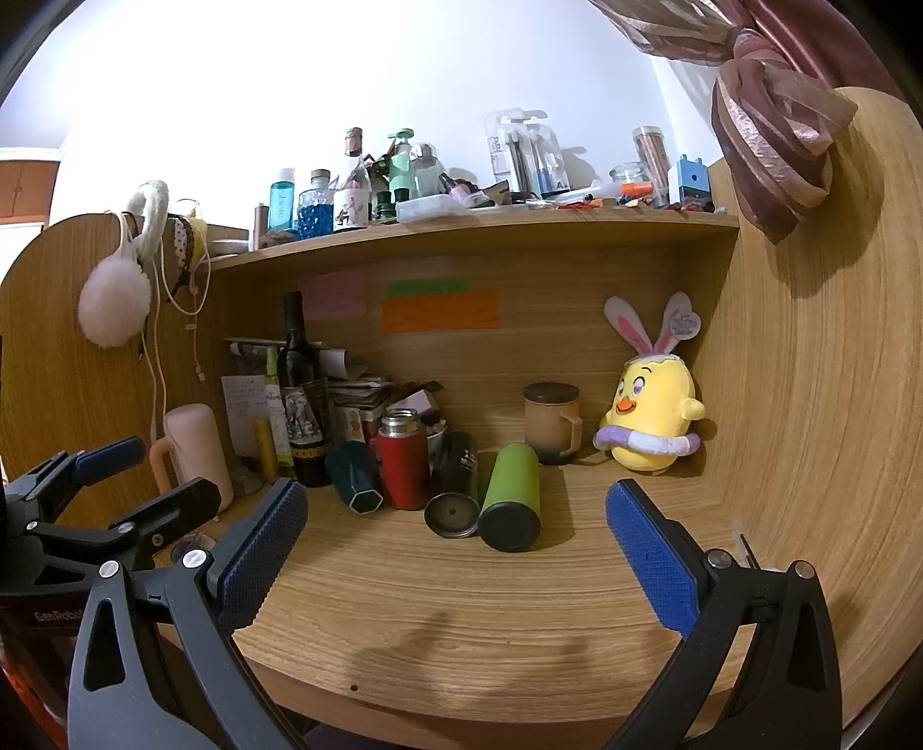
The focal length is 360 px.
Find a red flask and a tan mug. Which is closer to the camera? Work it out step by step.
Red flask: pixel (402, 436), depth ~ 42.2 cm
Tan mug: pixel (552, 404), depth ~ 51.8 cm
Compare the depths: 42.2 < 51.8
Closer to the camera: red flask
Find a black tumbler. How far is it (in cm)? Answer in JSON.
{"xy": [453, 509], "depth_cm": 38.2}
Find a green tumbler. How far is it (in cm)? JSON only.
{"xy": [507, 524], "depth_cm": 34.4}
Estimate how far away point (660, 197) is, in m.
0.34
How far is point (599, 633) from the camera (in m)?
0.22
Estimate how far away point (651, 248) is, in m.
0.51
